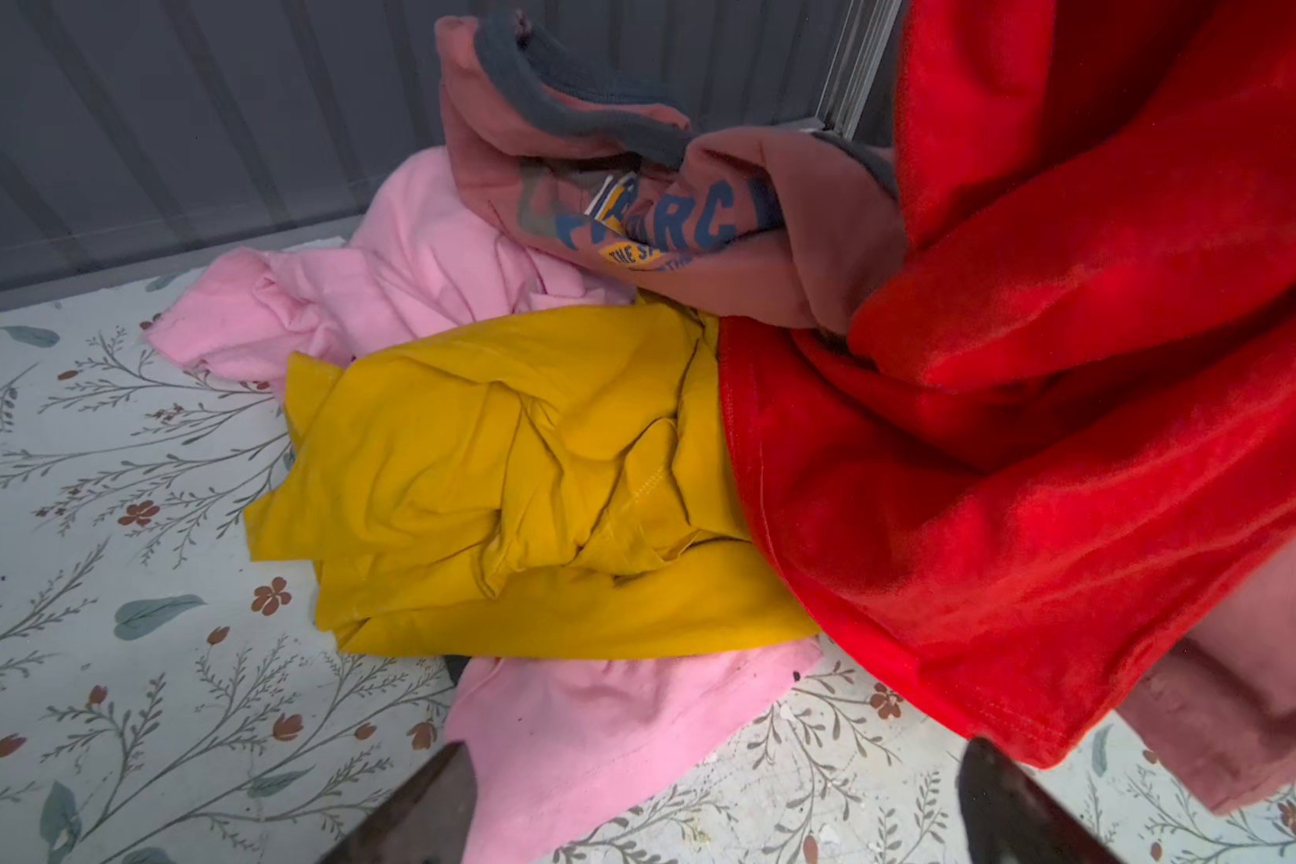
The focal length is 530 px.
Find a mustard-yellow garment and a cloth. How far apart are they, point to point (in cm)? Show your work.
Mustard-yellow garment: pixel (509, 510), depth ≈ 24.7 cm
Cloth: pixel (743, 220), depth ≈ 23.6 cm
Difference across the image ≈ 16.4 cm
Depth difference = 24.7 - 23.6 = 1.1 cm
Total distance = sqrt(difference across the image^2 + depth difference^2) = sqrt(16.4^2 + 1.1^2) = 16.4 cm
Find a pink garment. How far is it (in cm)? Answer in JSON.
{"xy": [582, 734], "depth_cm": 23.8}
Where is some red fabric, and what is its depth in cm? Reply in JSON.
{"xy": [1087, 503], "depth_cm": 13.4}
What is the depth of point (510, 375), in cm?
24.5
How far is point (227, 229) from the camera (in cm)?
38.0
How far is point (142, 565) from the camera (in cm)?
25.0
